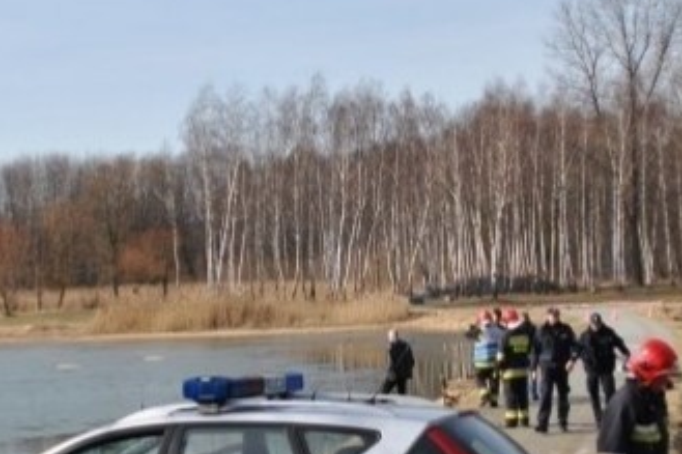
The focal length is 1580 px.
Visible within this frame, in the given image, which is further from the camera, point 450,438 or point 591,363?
point 591,363

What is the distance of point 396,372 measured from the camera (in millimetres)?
28270

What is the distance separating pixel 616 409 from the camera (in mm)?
10141

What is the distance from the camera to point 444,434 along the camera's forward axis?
345 inches

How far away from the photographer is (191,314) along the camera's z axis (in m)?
73.2

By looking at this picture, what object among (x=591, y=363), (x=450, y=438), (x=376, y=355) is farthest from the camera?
(x=376, y=355)

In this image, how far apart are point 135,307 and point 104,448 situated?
66.8 m

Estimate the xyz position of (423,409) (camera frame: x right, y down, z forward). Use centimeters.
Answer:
(48, 106, 915)

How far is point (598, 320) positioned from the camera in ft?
80.6

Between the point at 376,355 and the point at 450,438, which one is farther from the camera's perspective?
the point at 376,355

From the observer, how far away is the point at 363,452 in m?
8.70

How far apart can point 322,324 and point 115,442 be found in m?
62.2

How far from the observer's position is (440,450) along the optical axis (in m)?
8.64

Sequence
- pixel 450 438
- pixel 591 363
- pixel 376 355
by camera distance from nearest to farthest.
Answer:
pixel 450 438, pixel 591 363, pixel 376 355

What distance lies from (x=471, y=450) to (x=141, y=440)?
1.92m

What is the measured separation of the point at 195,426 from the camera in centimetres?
905

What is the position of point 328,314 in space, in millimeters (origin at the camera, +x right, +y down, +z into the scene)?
(-567, 3982, 72206)

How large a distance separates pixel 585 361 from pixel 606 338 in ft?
1.65

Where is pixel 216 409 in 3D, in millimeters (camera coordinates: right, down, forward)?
(-725, 1063, 9180)

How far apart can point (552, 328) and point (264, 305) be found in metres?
49.0

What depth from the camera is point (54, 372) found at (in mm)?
53428

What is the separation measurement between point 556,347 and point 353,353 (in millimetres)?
33050
